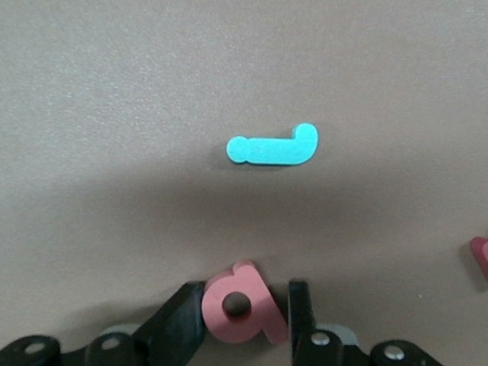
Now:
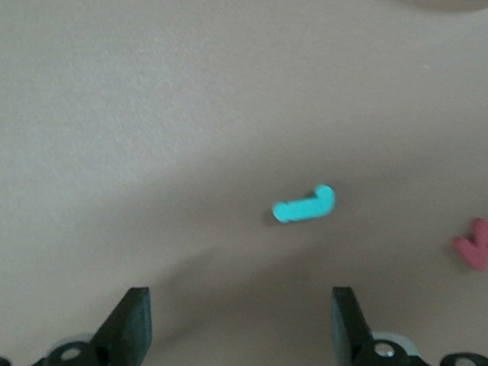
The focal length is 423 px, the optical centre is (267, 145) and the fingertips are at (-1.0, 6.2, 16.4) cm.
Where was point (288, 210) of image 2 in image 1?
[248, 149]
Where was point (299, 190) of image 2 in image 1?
[272, 126]
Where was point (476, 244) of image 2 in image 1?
out of view
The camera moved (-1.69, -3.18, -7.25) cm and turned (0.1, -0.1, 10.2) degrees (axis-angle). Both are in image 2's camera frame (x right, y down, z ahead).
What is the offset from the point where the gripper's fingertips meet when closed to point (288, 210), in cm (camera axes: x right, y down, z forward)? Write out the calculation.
In image 1: (248, 149)
Lens distortion: small
With the camera's turn undone = (248, 149) rotated by (-0.1, 0.1, -10.2) degrees = (250, 153)
Parallax in y = 153 − 210 = -57 px
Pixels from centre = 153 − 145 = 8 px
Depth = (focal length × move down − pixels from centre × move ahead) ÷ parallax = (423 × (-3.18) − 8 × (-7.25)) ÷ (-57) = (-1345.14 − (-58)) ÷ (-57) = -1287.14 ÷ (-57) = 22.6 cm
Right of the camera = (x − centre x) × depth ÷ focal length = (288 − 267) × 22.6 ÷ 423 = 1.1 cm
Down from the camera = (y − centre y) × depth ÷ focal length = (210 − 145) × 22.6 ÷ 423 = 3.5 cm
Offset = (right, down, depth) − fingertips = (1.1, 3.5, 22.6) − (-1.0, 6.2, 16.4) = (2.1, -2.7, 6.2) cm
Would the fingertips close on that exact spot? no
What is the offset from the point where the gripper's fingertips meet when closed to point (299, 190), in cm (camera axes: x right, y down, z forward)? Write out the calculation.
In image 1: (272, 126)
Lens distortion: small
With the camera's turn undone = (272, 126) rotated by (-0.1, 0.1, -10.2) degrees = (269, 126)
Parallax in y = 126 − 190 = -64 px
Pixels from centre = 126 − 145 = -19 px
Depth = (focal length × move down − pixels from centre × move ahead) ÷ parallax = (423 × (-3.18) − (-19) × (-7.25)) ÷ (-64) = (-1345.14 − 137.75) ÷ (-64) = -1482.89 ÷ (-64) = 23.2 cm
Right of the camera = (x − centre x) × depth ÷ focal length = (299 − 267) × 23.2 ÷ 423 = 1.8 cm
Down from the camera = (y − centre y) × depth ÷ focal length = (190 − 145) × 23.2 ÷ 423 = 2.5 cm
Offset = (right, down, depth) − fingertips = (1.8, 2.5, 23.2) − (-1.0, 6.2, 16.4) = (2.8, -3.7, 6.8) cm
Would the fingertips close on that exact spot? no
